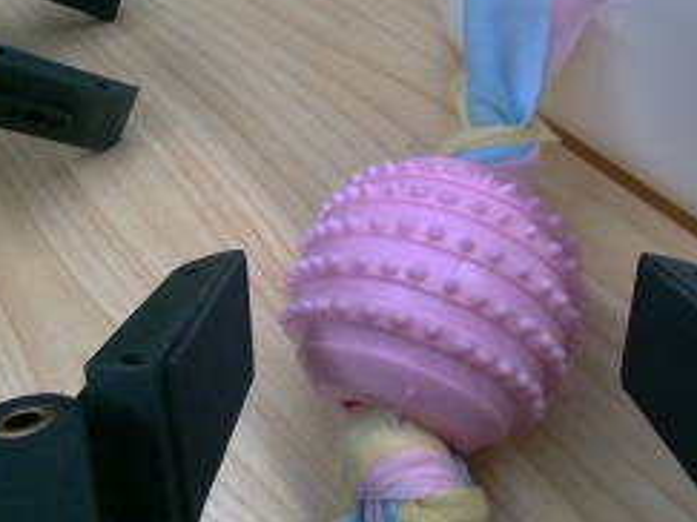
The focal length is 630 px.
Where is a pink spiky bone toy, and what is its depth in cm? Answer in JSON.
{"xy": [434, 316], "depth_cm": 10.1}
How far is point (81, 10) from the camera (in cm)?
23.5
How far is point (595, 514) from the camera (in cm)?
12.6
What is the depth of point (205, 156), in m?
0.196
